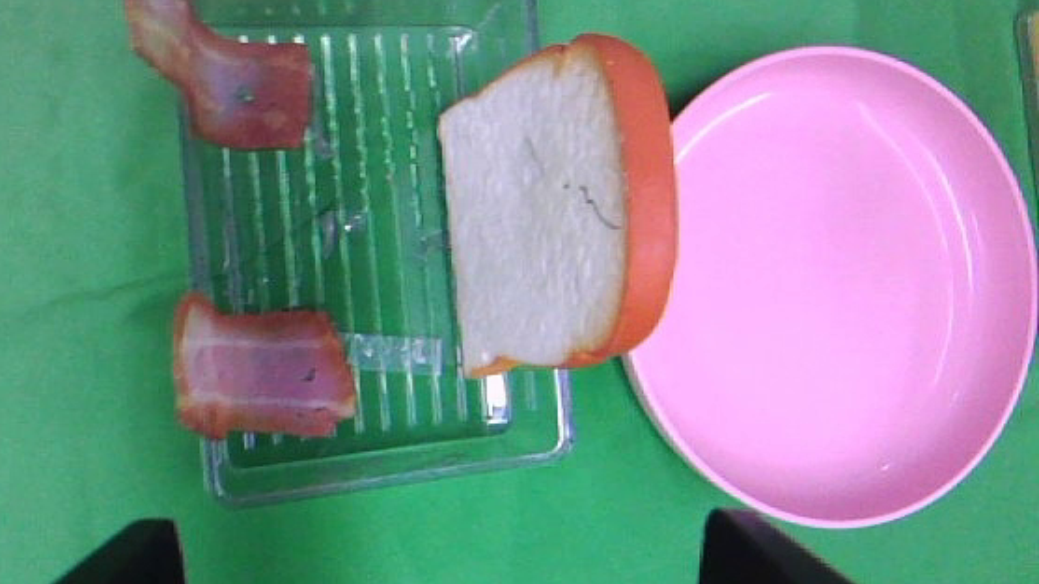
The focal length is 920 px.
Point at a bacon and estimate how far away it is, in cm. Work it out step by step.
Position in the image: (249, 370)
Endpoints: (264, 314), (264, 431)
Apparent size = 431 - 314 = 117 px
Actual size ≈ 4.6 cm
Distance = focal length · actual size / apparent size = 920 · 4.6 / 117 = 36.2 cm
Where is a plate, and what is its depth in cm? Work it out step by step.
Position in the image: (834, 361)
Endpoints: (794, 522), (889, 57)
Apparent size = √((889 - 794)² + (522 - 57)²) = 475 px
Actual size ≈ 20.6 cm
Distance = focal length · actual size / apparent size = 920 · 20.6 / 475 = 39.9 cm
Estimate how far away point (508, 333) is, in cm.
33.7
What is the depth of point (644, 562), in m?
0.41
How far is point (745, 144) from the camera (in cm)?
41.3
